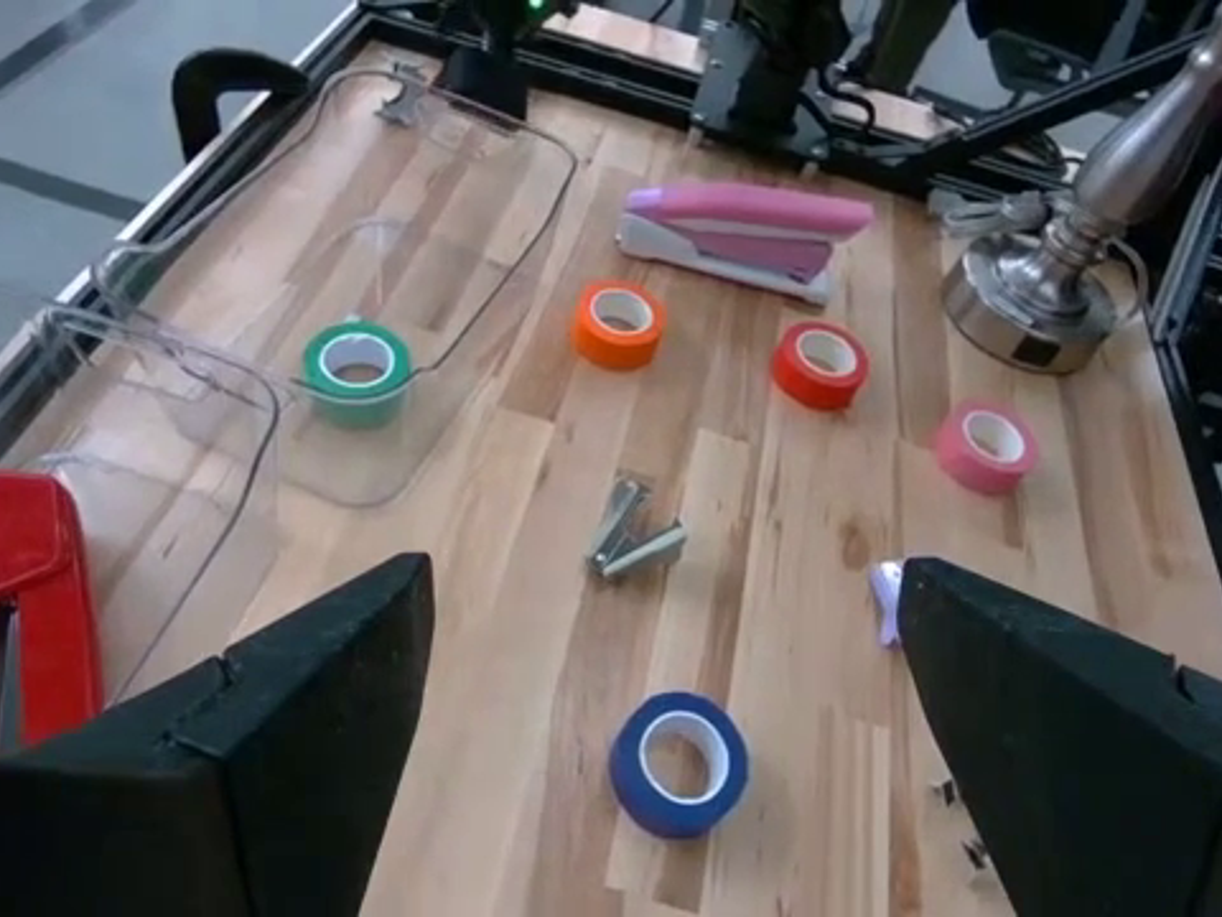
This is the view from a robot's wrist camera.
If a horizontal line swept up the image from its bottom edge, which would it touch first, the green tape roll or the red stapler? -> the red stapler
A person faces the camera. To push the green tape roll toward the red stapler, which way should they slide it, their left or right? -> right
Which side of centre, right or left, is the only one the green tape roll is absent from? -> right
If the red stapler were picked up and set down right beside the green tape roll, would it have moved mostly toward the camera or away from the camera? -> away from the camera
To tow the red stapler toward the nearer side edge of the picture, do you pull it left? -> yes
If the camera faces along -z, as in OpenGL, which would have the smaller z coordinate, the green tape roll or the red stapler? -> the green tape roll
